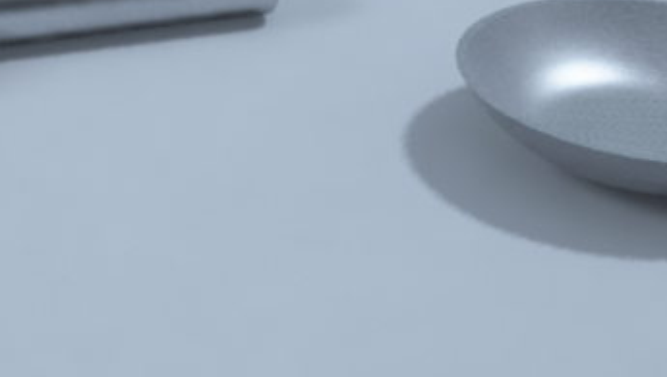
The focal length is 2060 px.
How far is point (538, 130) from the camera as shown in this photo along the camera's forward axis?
0.546 m

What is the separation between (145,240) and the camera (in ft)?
1.728

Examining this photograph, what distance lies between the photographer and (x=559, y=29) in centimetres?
62.7

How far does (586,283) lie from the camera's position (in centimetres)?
52.5

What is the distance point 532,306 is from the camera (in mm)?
513

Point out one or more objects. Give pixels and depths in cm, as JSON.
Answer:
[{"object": "bowl", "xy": [658, 91], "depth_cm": 62.2}]
